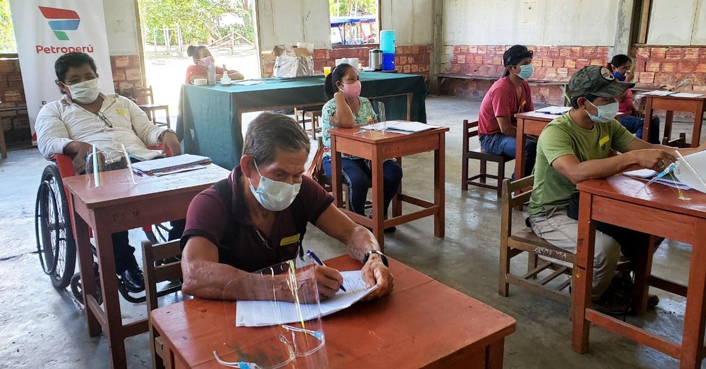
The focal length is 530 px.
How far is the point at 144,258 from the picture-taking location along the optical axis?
1501 mm

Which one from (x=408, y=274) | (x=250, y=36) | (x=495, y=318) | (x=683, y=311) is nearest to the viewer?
(x=495, y=318)

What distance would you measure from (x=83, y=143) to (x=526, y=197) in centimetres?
221

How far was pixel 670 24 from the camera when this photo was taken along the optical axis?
751 cm

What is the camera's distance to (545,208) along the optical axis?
242cm

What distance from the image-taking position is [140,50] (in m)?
7.63

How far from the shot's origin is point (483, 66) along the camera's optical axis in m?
10.2

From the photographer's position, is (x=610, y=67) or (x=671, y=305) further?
(x=610, y=67)

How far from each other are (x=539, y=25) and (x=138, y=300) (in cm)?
855

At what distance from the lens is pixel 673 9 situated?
24.3 feet

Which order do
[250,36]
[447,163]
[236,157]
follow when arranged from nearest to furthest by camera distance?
[236,157]
[447,163]
[250,36]

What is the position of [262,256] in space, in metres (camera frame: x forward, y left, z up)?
(1.57, 0.27, -0.21)

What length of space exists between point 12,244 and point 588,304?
3424 millimetres

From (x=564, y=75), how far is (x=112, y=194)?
8.51 meters

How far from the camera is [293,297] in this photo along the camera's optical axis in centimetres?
110

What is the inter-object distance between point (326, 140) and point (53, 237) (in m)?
1.69

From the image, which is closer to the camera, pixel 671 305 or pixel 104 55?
pixel 671 305

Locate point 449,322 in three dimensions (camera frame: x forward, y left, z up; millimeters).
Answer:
(1146, -207, -296)

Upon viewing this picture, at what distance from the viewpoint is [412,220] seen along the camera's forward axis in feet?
10.9

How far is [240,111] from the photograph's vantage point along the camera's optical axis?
4418 mm

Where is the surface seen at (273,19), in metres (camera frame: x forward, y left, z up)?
(8.73, 1.29, 2.70)

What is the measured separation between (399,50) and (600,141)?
8515 mm

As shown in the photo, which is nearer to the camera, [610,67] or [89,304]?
[89,304]
